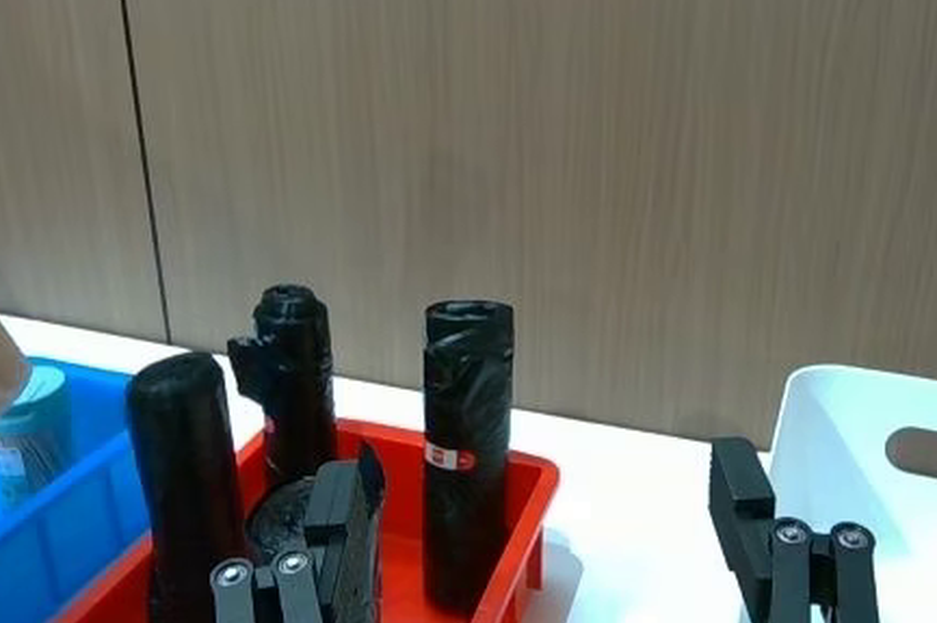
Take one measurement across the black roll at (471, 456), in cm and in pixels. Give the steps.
Actual span ~ 4.0 cm
Endpoints: (427, 456), (505, 456)
Span in the image = 505 - 427 = 78 px
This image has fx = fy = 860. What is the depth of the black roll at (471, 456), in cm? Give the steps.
Depth = focal length * actual span / span in the image = 860 * 4.0 / 78 = 44.1 cm
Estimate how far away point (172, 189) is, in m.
0.698
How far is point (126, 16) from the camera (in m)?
0.661
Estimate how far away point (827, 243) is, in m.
0.554
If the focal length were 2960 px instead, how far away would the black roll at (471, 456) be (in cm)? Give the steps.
Depth = focal length * actual span / span in the image = 2960 * 4.0 / 78 = 151.8 cm
